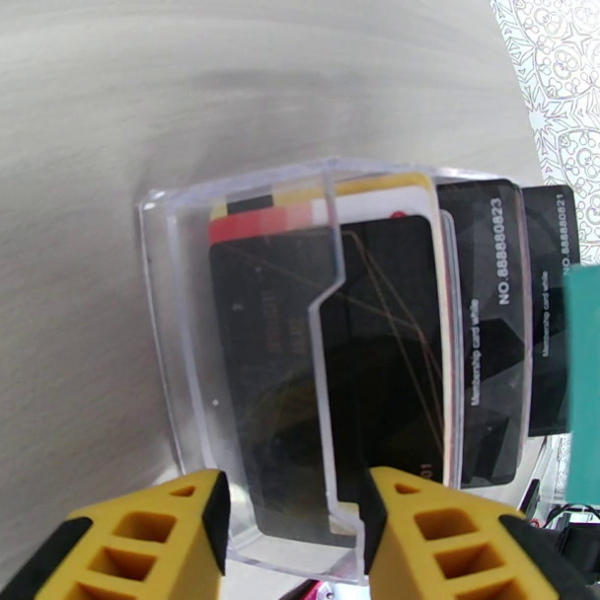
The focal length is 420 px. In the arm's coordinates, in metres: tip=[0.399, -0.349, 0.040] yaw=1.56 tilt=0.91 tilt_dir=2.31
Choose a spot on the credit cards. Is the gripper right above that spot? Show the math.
Credit cards: at (486, 326)
Spot straight below the gripper: (286, 498)
Offset right in the image ≈ 0.031 m
Offset up in the image ≈ 0.041 m
Image right, in the arm's axes = (cos(yaw), sin(yaw)) = (cos(1.56), sin(1.56)) = (0.011, 1.000)
Image up, in the arm's axes = (-sin(yaw), cos(yaw)) = (-1.000, 0.011)
Move = offset right · image right + offset up · image up = 0.031 · (0.011, 1.000) + 0.041 · (-1.000, 0.011) = (-0.041, 0.031) m
Goal = tip + move = (0.399, -0.349) + (-0.041, 0.031) = (0.358, -0.318) m
Distance to move = √((-0.041)² + 0.031²) = 0.051 m
Lined up (within 0.02 m)? 0.051 ≥ 0.02, so no
